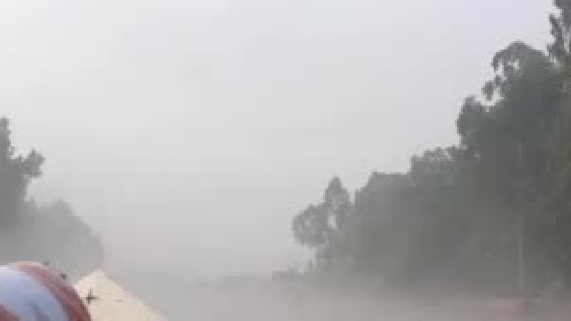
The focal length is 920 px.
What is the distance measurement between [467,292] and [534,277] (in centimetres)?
915

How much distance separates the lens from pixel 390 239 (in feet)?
176

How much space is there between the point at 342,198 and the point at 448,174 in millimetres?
30963

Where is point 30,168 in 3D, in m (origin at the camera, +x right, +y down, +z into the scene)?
(-13.53, 0.51, 50.86)

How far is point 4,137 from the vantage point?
48.2m

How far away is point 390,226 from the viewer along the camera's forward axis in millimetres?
54317

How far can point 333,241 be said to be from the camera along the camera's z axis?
7932cm

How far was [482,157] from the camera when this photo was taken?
32.5 meters

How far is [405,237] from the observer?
50169mm

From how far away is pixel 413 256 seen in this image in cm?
4898

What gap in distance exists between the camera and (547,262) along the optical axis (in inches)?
1238

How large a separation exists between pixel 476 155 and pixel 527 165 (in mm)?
2451

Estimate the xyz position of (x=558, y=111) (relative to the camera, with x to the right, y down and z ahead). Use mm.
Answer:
(8605, -1578, 28471)

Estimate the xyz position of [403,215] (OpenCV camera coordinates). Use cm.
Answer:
(676, 313, 5206)

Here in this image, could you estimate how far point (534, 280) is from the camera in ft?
119
